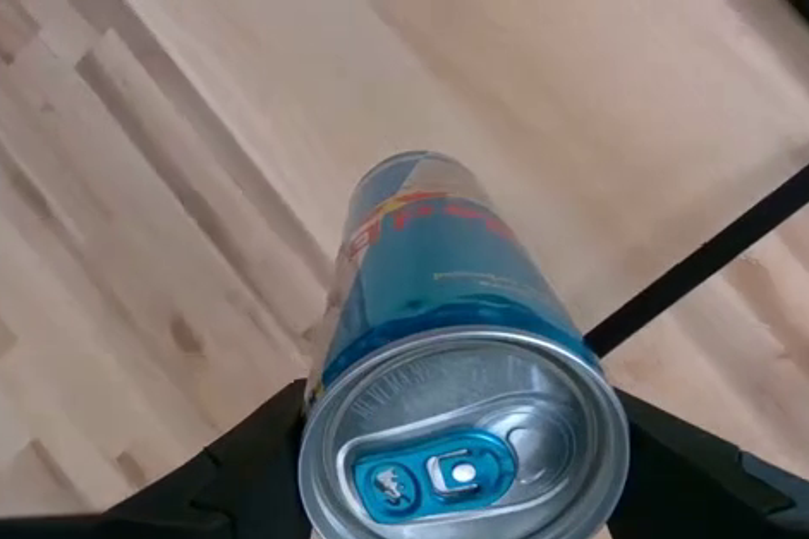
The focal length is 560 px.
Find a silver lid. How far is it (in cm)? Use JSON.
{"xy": [493, 381], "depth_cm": 7.9}
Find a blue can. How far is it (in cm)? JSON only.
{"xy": [466, 447], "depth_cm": 8.0}
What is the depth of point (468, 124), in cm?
24.9
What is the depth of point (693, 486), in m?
0.070
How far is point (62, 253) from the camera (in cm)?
44.4
